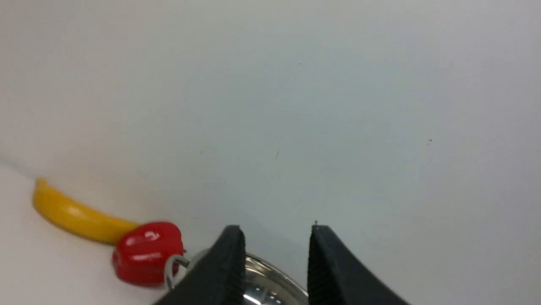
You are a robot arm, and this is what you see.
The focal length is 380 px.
For someone looking through this camera's viewfinder, is the red pepper at (147, 246) on their right or left?
Left.
If the camera swivels sideways, in which direction, right or left, is the red pepper at (147, 246) lost before it is ever centred?
Right.
Should someone behind the camera, looking the same way, grab the yellow fruit at (79, 219) with their right or left hand to avoid reaching across their body?
Left.
